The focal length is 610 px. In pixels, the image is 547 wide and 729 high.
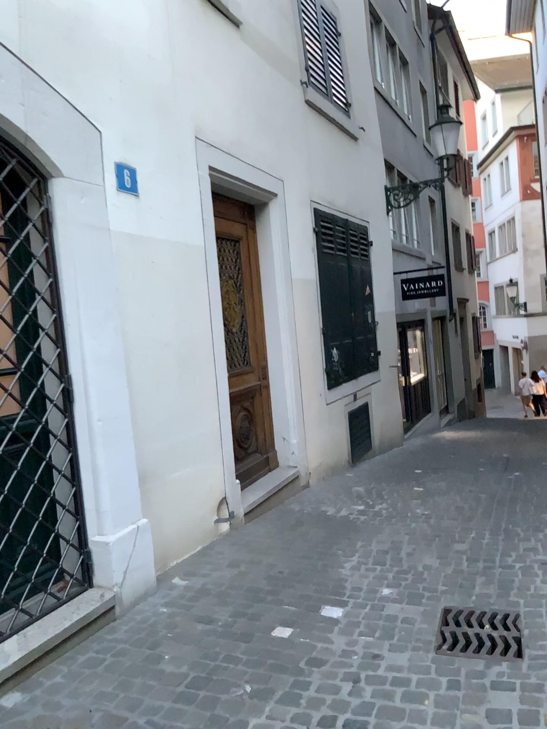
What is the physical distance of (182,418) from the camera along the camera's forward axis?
4008 millimetres

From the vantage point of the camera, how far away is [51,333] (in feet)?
10.5

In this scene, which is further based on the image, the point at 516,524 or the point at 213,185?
the point at 213,185

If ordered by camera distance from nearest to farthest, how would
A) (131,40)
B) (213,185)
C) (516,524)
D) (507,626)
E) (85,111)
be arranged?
(507,626) < (85,111) < (131,40) < (516,524) < (213,185)

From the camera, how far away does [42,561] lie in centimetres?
295

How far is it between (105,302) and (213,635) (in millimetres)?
1784

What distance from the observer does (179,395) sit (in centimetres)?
398

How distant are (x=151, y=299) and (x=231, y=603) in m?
1.80

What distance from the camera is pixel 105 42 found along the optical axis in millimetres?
3355

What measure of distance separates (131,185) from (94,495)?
177cm

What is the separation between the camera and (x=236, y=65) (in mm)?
4863

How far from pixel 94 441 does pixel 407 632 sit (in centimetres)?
182

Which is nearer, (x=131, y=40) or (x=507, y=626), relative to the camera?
(x=507, y=626)

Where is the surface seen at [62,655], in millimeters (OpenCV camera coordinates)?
(-952, 1356, 2770)

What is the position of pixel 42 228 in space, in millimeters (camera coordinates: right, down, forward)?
(-1176, -659, 3123)

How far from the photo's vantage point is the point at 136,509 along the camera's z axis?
344 cm

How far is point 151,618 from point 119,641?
0.81 feet

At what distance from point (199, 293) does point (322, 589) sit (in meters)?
2.12

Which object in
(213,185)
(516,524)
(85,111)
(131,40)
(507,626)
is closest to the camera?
(507,626)

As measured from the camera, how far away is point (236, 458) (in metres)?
4.85

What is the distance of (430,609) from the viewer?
3.10 m

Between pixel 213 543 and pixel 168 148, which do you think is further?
pixel 213 543

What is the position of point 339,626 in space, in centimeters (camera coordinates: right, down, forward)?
(32, 131, 295)
